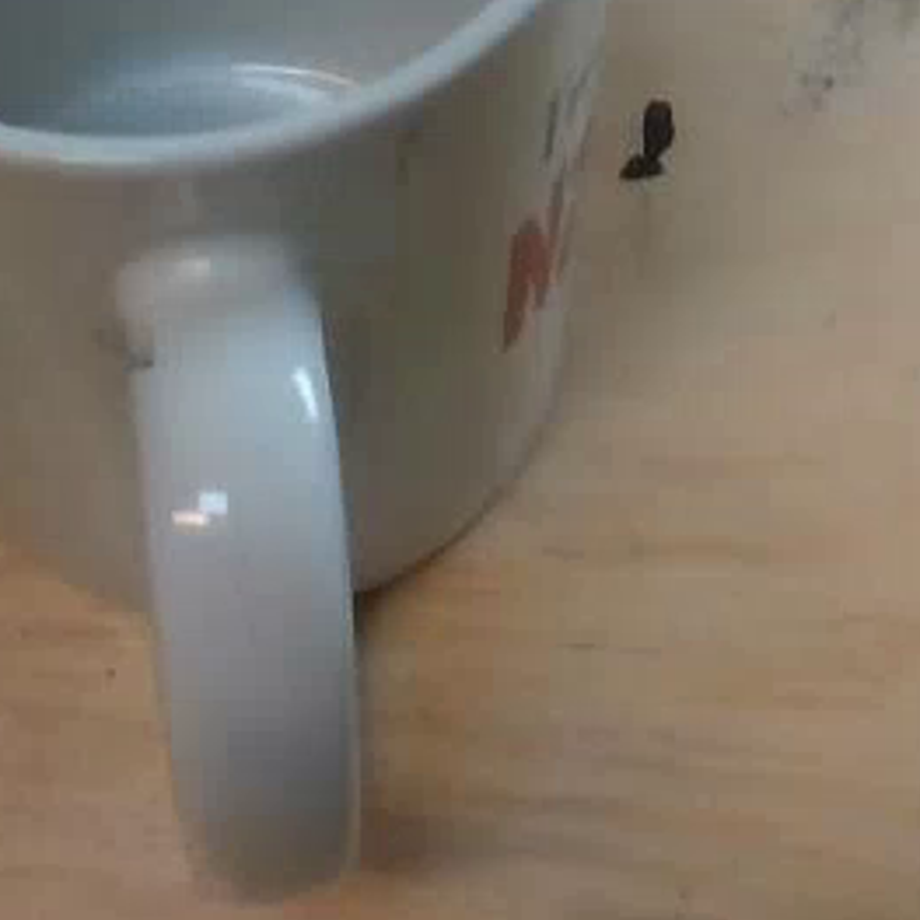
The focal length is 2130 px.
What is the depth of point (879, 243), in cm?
27.6
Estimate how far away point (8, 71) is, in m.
0.258
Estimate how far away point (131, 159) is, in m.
0.169
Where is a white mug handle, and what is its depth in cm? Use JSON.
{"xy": [225, 327], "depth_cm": 17.4}
